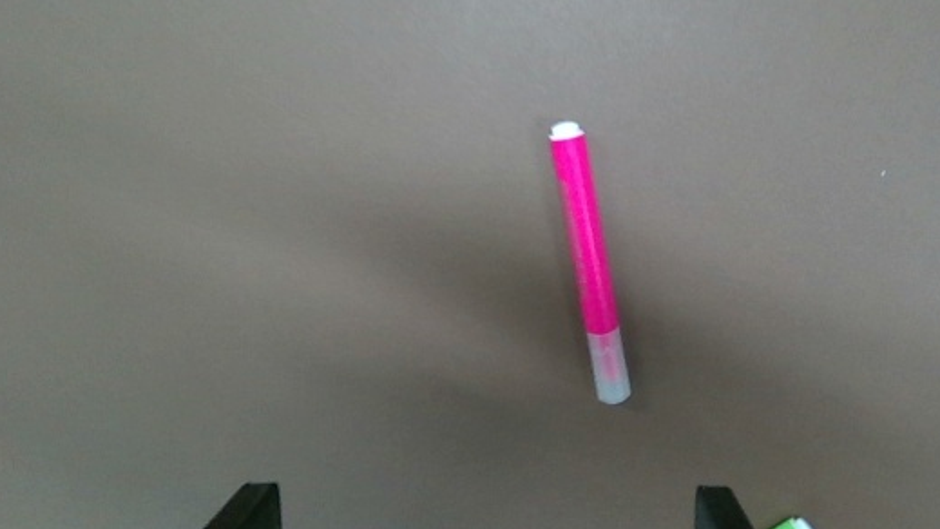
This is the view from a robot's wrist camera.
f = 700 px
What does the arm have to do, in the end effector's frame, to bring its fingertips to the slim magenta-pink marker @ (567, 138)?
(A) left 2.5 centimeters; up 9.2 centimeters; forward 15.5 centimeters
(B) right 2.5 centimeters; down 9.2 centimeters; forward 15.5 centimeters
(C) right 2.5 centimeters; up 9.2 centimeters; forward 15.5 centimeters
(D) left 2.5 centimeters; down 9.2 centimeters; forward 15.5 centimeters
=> (C) right 2.5 centimeters; up 9.2 centimeters; forward 15.5 centimeters
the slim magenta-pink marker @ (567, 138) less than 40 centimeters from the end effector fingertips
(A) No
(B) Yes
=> (B) Yes
